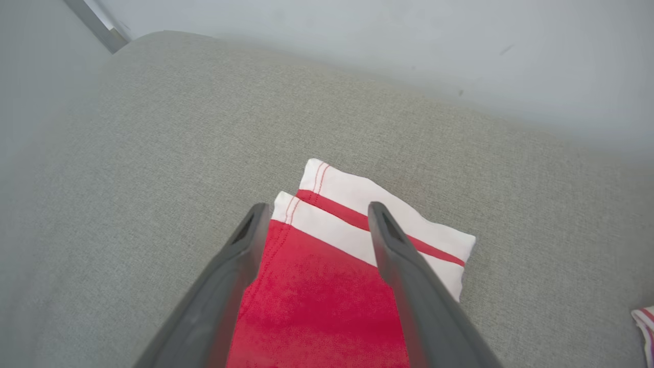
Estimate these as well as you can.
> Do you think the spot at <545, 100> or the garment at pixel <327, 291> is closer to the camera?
the garment at pixel <327, 291>
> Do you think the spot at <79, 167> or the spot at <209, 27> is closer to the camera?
the spot at <79, 167>
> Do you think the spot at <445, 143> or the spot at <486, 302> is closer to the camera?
the spot at <486, 302>
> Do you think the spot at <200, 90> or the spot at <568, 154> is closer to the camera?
the spot at <568, 154>
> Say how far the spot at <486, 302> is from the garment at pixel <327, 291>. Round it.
about 5 inches
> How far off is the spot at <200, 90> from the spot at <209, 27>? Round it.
about 14 inches
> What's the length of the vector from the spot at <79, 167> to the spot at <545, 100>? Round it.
about 25 inches
